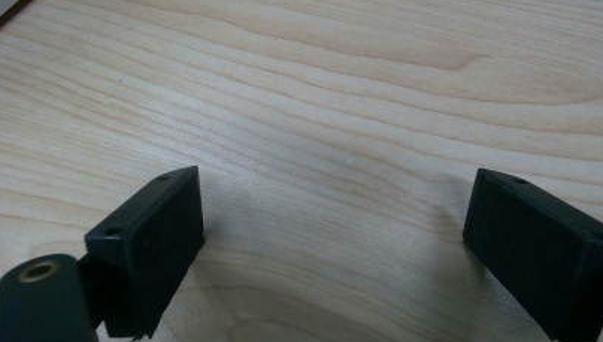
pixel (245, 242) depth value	10 cm
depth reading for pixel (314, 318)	9 cm
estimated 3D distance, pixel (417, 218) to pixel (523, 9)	12 cm
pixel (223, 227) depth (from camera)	10 cm
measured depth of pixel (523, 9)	15 cm
